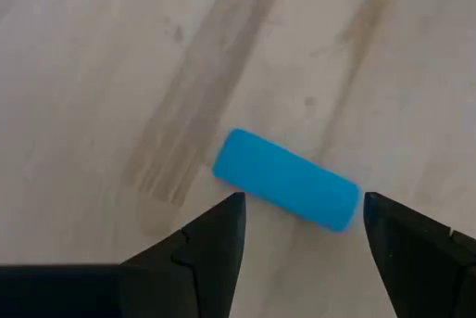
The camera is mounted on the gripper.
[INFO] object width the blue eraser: 2.1 cm.
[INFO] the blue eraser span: 6.1 cm.
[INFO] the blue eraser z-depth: 12.2 cm.
